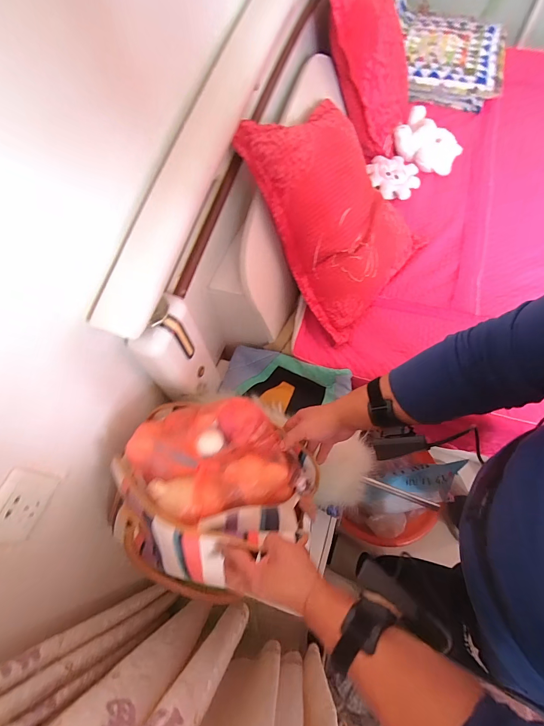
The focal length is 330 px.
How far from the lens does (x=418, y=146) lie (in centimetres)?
109.8

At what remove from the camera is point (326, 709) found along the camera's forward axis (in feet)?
1.953

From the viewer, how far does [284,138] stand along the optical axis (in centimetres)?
66.5

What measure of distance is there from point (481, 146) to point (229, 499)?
148.8cm

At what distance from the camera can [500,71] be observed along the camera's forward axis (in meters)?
1.460

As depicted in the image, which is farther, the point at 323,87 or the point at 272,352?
the point at 323,87

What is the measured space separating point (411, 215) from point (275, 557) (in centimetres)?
99.6

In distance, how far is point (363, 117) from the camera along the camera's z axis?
3.400 ft

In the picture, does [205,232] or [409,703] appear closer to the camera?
[409,703]

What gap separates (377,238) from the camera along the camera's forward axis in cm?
80.0

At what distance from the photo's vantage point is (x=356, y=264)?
75.6 cm

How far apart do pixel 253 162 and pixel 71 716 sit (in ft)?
2.801

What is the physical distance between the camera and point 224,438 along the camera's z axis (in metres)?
0.509

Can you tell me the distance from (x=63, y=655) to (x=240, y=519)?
343mm

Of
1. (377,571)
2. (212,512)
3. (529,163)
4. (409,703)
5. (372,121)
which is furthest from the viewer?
(529,163)

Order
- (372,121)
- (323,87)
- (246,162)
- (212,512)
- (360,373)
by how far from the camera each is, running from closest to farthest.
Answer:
(212,512), (246,162), (360,373), (323,87), (372,121)

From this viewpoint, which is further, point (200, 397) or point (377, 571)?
point (200, 397)

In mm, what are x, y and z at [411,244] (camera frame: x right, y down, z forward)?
(397, -334, 953)

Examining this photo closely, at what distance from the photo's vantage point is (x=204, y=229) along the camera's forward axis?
2.370ft

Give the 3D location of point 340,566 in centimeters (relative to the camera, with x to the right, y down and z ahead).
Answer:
(21.8, 65.4, 103.0)

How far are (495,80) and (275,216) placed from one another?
1442 mm

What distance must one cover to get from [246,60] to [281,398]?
0.832 metres

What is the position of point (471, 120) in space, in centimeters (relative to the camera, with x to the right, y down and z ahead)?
(78.0, -94.1, 132.5)
